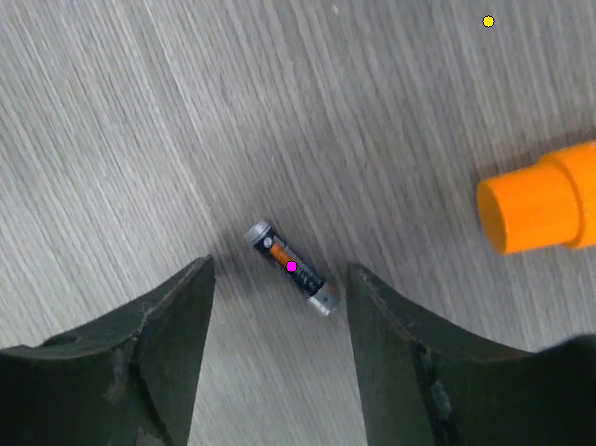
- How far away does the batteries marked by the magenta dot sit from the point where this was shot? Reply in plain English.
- From the lens, the batteries marked by the magenta dot is about 14.4cm away.
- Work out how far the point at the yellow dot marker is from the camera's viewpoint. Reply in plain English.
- The point at the yellow dot marker appears at a camera distance of 13.1cm.
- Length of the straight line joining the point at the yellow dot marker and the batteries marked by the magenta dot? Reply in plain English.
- Measured point to point, the point at the yellow dot marker and the batteries marked by the magenta dot are 10.3cm apart.
